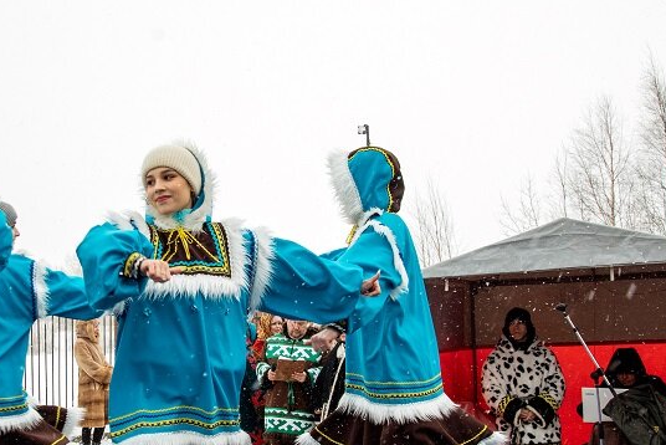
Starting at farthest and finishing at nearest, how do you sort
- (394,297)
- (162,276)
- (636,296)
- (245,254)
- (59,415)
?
(636,296) > (59,415) > (394,297) > (245,254) > (162,276)

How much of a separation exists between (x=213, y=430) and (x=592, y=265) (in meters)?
5.21

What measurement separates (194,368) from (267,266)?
470 millimetres

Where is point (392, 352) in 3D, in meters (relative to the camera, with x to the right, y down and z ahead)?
(0.24, 0.55, 3.72)

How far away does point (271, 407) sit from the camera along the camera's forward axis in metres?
7.01

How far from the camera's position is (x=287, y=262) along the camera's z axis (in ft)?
10.1

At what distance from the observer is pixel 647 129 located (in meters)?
22.2

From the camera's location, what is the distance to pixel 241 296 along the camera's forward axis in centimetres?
295

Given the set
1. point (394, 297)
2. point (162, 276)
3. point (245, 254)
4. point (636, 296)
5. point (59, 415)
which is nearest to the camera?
point (162, 276)

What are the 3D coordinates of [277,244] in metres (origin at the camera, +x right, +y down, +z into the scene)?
(-0.20, 0.08, 3.09)

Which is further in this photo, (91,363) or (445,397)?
(91,363)

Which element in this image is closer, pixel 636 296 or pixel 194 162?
pixel 194 162

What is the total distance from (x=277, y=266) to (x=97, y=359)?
20.8 ft

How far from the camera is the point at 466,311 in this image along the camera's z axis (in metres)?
8.31

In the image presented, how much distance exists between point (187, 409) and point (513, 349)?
4.06m

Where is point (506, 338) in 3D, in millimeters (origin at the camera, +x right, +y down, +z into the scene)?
(1230, 848, 6513)

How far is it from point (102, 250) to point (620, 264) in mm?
5587

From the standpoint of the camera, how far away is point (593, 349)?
790 cm

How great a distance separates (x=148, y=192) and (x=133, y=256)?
41 cm

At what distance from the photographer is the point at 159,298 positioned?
2766 mm

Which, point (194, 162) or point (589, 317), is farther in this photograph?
point (589, 317)

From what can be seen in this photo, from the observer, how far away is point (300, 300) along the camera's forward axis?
313 cm

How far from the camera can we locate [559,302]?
7900 millimetres
